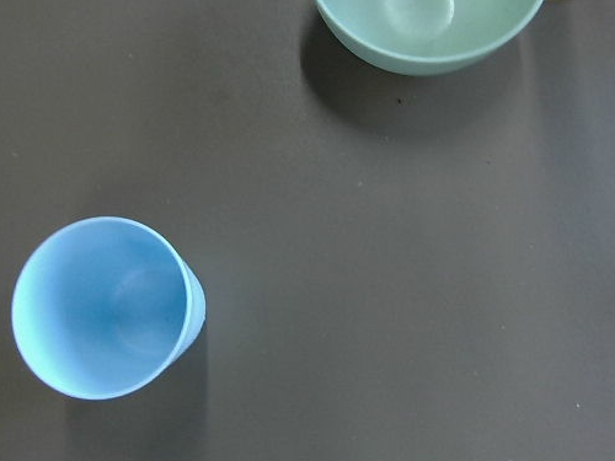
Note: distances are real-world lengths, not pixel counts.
What's the straight distance from the spot at pixel <536, 339> over to the spot at pixel <356, 248>? No need to be exact. 11 cm
Determine the distance from the spot at pixel <283, 183> to the spot at pixel <587, 97>. No need to be exact. 19 cm
What depth would a depth sensor at the camera report for the spot at pixel <447, 113>? No need to be exact. 34 cm
Along the viewing direction, how far away is the spot at pixel <587, 97>? No need to be exact. 34 cm
Please compute the straight-line distance between the spot at pixel <217, 167> and the spot at pixel <447, 113>. No need to be exact. 14 cm
Does the gap between the lens and the spot at pixel <536, 339> exceed 65 cm? no
Say whether the spot at pixel <159, 409> is located less than 54 cm from the camera that shot this. yes
